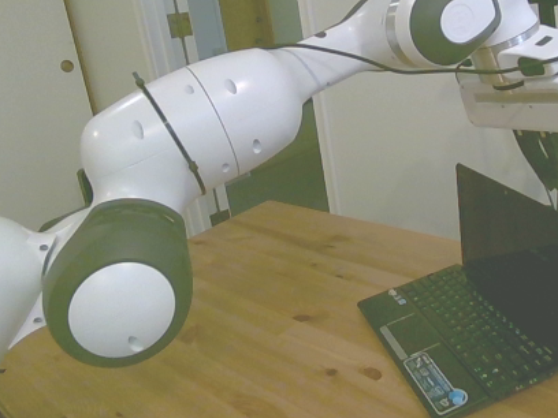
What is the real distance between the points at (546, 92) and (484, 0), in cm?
13.4
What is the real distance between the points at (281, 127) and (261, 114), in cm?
2.4
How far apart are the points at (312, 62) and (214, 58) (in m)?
0.151
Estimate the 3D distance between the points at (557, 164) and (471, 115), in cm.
13.1
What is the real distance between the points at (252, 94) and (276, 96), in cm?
2.3
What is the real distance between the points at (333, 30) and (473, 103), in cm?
21.9
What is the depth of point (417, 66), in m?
0.569
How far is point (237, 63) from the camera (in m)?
0.454
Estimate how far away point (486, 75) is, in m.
0.619
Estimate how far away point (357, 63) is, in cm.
63.0
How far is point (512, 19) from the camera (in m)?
0.580
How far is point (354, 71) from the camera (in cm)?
63.2
